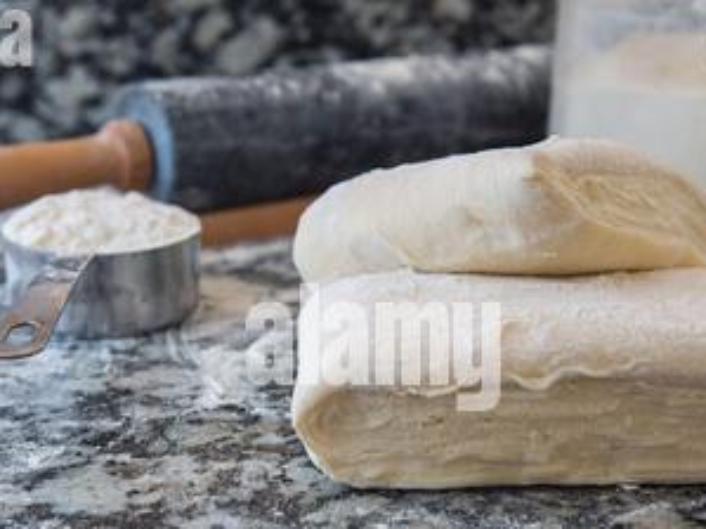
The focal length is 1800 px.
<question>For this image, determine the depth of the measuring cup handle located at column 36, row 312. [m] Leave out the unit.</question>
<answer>0.591</answer>
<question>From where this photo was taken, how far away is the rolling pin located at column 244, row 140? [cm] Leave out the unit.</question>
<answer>74.8</answer>
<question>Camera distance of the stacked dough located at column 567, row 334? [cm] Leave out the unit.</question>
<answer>53.5</answer>
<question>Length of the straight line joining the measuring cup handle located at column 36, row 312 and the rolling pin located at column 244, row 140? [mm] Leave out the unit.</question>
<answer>184</answer>
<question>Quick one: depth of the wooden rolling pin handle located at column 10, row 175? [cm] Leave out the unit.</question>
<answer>70.1</answer>
